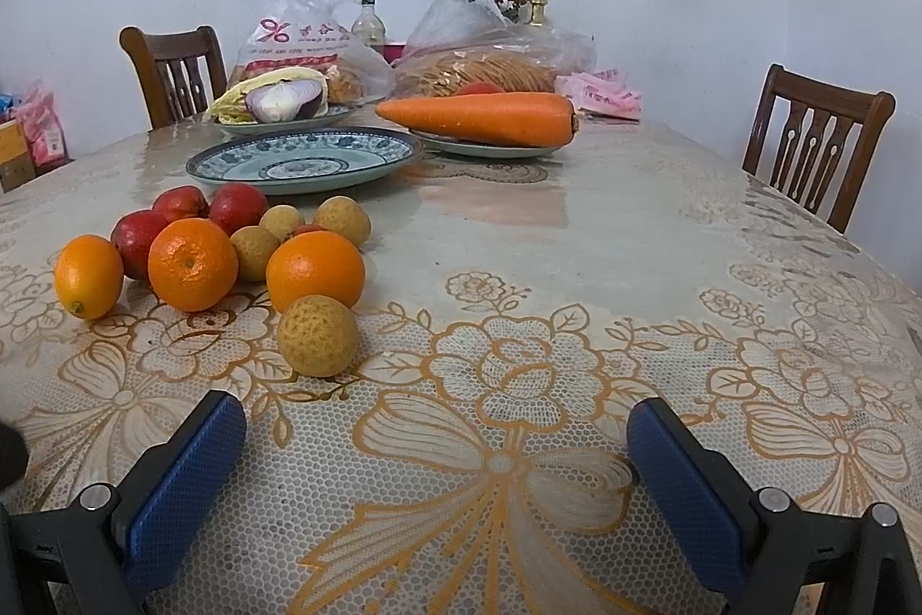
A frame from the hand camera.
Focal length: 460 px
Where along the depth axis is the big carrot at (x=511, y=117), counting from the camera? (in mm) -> about 347 mm
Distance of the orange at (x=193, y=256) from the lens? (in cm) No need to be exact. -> about 15 cm
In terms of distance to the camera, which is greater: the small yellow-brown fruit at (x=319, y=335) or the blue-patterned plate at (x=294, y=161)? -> the blue-patterned plate
